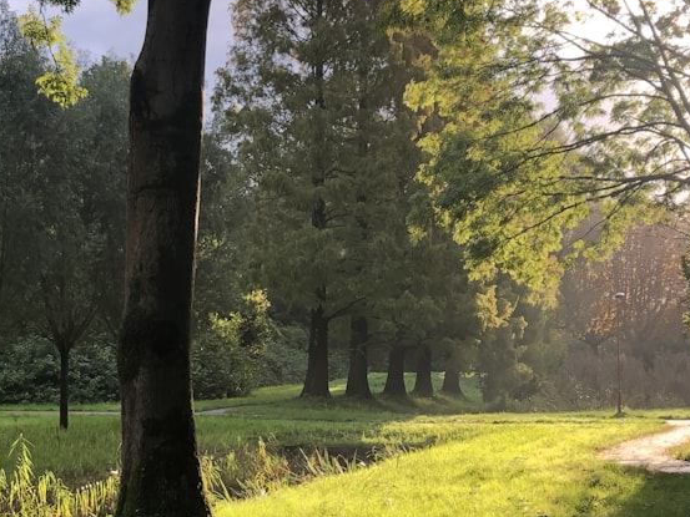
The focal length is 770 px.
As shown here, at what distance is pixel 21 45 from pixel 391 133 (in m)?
11.6

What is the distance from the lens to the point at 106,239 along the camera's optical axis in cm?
1555

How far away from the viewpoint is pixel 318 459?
10.8 meters

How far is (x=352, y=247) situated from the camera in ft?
75.7

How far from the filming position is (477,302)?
23.9 metres

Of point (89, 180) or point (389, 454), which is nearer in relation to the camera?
point (389, 454)

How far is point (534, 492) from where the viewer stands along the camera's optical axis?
7.89 metres

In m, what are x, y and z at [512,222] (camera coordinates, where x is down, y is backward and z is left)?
(-0.65, -14.66, -3.10)

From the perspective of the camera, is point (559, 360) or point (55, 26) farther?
point (559, 360)

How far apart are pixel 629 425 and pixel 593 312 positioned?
2150 centimetres

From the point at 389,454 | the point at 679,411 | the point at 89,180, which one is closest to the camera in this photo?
the point at 389,454

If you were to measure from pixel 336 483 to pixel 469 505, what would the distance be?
83.0 inches

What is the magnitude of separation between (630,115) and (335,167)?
33.8ft

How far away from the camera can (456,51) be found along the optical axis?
47.2ft

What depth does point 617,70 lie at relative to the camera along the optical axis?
1294cm

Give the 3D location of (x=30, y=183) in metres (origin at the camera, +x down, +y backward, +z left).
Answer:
(-1.39, -14.40, 5.89)

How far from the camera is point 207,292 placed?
2318cm

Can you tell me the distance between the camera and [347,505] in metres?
7.25

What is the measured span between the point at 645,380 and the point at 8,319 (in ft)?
91.3

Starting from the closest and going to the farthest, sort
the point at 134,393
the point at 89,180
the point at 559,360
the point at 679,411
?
the point at 134,393, the point at 89,180, the point at 679,411, the point at 559,360

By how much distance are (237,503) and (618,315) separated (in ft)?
89.3

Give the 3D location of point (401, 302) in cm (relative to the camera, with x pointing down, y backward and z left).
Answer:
(129, -2251, -161)

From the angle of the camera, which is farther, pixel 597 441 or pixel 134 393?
pixel 597 441
